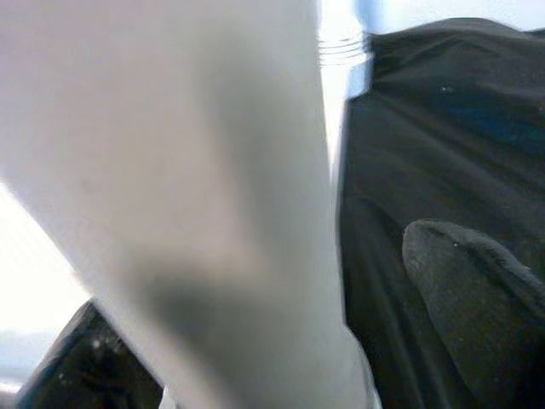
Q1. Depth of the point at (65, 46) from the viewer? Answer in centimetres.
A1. 9.8

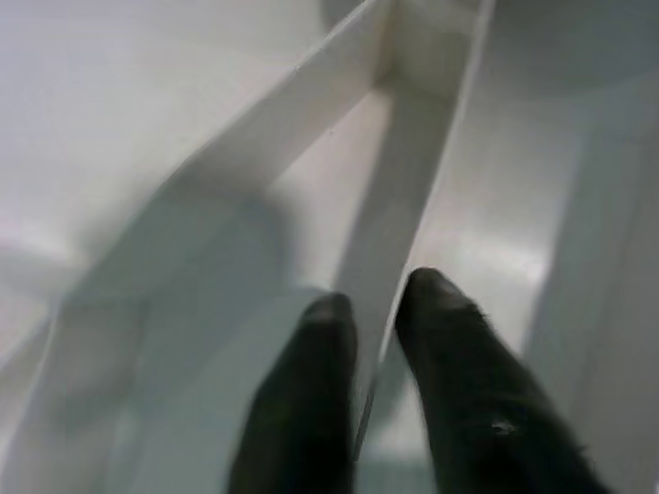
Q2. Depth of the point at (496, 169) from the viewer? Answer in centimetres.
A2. 12.7

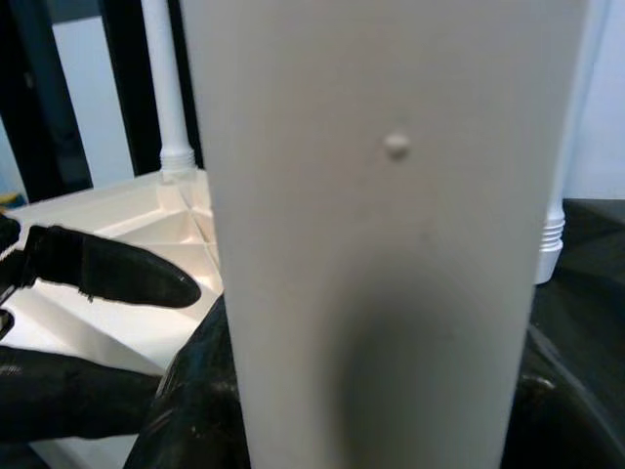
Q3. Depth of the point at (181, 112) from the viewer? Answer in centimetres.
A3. 52.9

